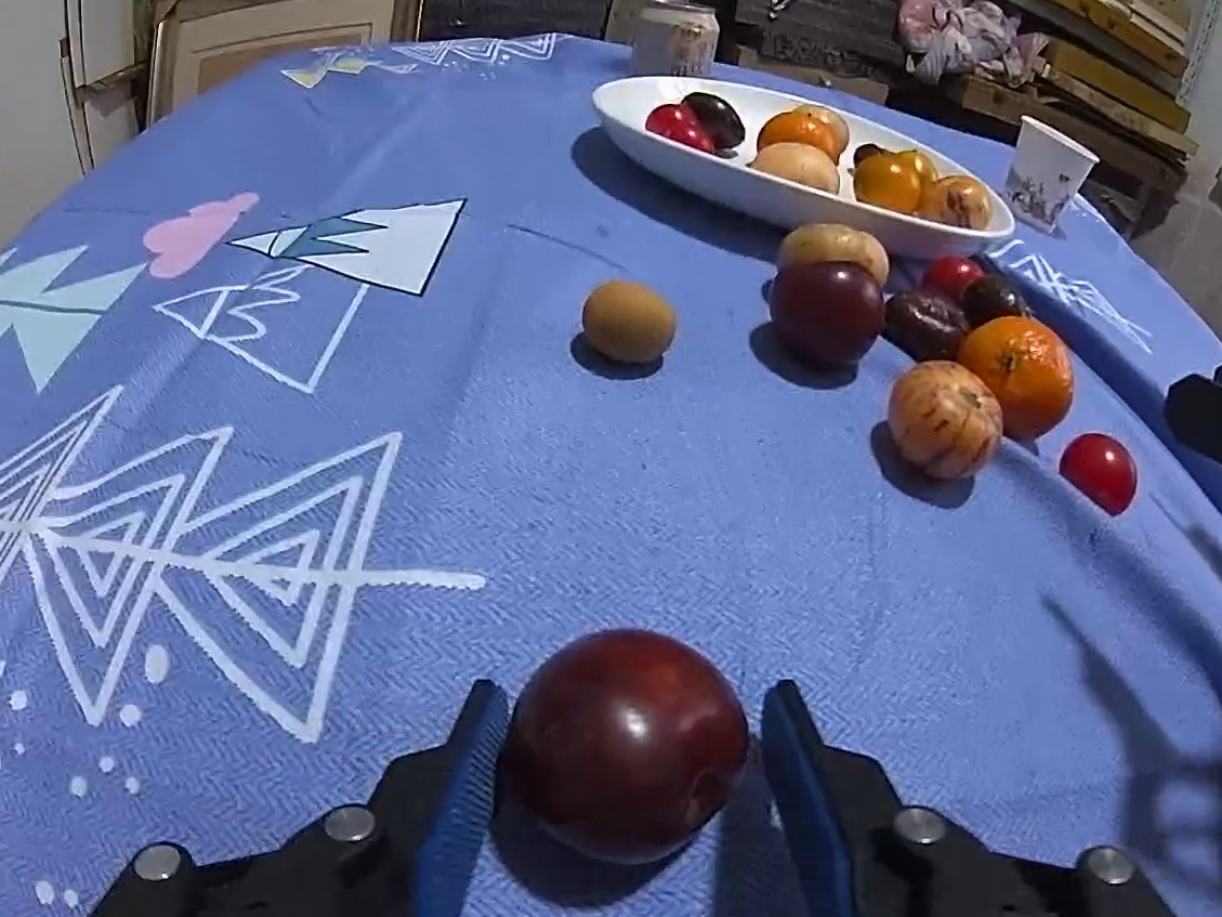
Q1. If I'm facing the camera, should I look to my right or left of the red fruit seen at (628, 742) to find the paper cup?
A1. Left

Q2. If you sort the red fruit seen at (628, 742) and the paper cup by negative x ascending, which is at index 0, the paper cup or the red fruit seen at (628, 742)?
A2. The paper cup

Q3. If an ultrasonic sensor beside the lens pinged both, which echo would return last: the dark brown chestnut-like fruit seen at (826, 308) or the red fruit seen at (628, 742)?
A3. The dark brown chestnut-like fruit

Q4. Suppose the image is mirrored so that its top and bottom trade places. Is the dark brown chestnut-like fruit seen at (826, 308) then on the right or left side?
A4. Right

